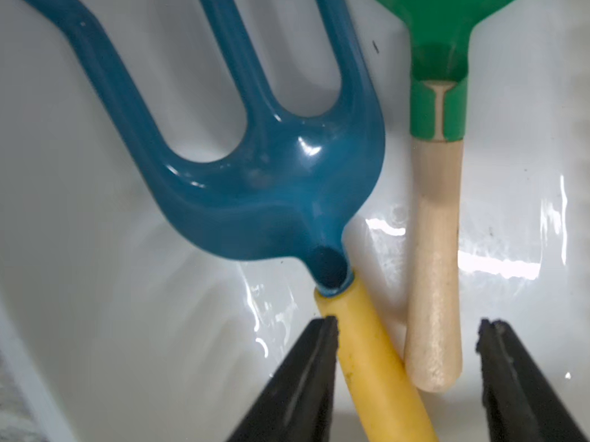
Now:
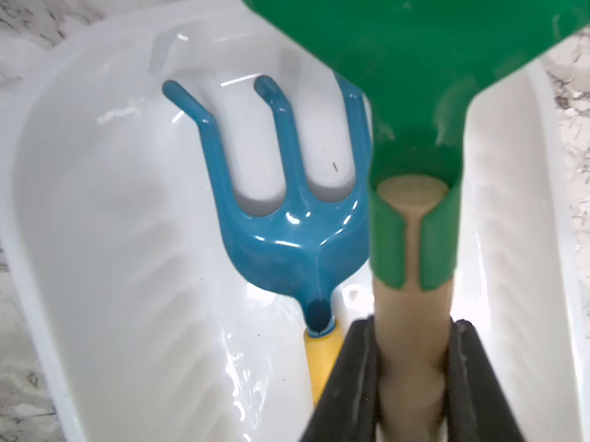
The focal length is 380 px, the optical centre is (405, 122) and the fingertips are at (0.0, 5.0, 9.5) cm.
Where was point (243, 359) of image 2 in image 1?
[264, 290]
